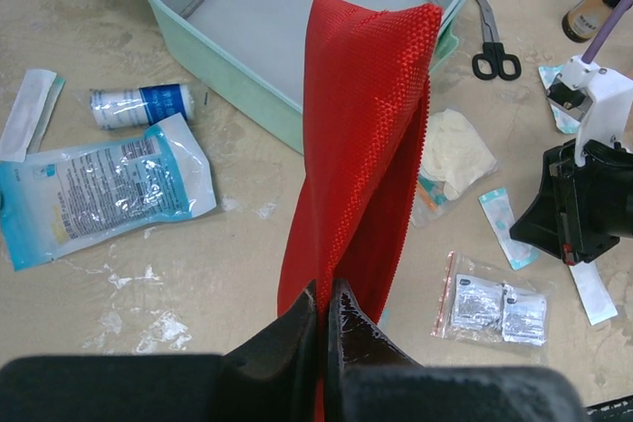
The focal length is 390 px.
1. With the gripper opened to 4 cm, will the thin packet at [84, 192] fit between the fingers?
no
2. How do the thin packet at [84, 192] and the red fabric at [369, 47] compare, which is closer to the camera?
the red fabric
